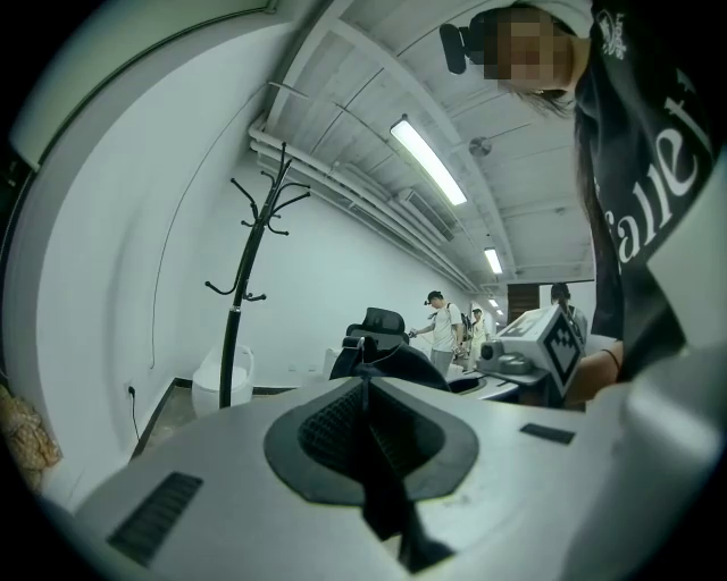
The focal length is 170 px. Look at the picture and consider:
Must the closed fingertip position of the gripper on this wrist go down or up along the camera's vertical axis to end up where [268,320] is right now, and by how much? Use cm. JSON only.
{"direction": "down", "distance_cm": 26.9}

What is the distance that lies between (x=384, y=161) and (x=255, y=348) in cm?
259.1

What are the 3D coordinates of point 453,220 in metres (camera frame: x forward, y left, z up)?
(2.540, -1.470, 1.160)

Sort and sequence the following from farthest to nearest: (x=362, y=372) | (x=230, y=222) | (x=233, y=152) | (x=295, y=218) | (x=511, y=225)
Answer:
(x=511, y=225) → (x=295, y=218) → (x=230, y=222) → (x=233, y=152) → (x=362, y=372)

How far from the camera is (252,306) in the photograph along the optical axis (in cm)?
159.1

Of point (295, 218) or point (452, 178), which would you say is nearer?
point (452, 178)

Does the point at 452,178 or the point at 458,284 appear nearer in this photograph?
the point at 452,178

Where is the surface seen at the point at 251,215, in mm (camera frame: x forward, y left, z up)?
(1596, 1245, 833)

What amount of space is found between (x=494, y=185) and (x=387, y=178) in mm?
1391

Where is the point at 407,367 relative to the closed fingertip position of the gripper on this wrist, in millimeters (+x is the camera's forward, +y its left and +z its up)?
(44, -33, -20)

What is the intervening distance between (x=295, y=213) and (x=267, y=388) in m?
2.067

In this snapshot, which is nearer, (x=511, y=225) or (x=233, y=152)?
(x=233, y=152)

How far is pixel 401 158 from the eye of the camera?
5.508ft

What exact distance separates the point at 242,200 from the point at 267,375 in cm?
195.6

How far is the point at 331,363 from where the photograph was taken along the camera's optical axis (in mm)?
1774

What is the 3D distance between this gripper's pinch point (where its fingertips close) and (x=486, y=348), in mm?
157

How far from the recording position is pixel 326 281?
6.973 feet

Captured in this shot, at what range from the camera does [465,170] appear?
1.610 metres

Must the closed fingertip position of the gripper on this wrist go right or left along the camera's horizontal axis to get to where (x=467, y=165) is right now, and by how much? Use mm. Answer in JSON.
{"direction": "right", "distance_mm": 1047}

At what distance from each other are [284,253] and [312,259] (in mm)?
348

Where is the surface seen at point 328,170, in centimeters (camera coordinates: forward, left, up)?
(164.6, 39.8, 132.6)

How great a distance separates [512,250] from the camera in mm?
2802

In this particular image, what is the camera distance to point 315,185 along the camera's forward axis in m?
1.991

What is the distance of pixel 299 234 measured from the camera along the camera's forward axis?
1935 millimetres

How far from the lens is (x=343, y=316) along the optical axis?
2.250 metres

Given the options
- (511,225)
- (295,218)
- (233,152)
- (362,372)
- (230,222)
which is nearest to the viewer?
(362,372)

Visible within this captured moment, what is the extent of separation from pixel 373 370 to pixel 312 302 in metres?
1.951
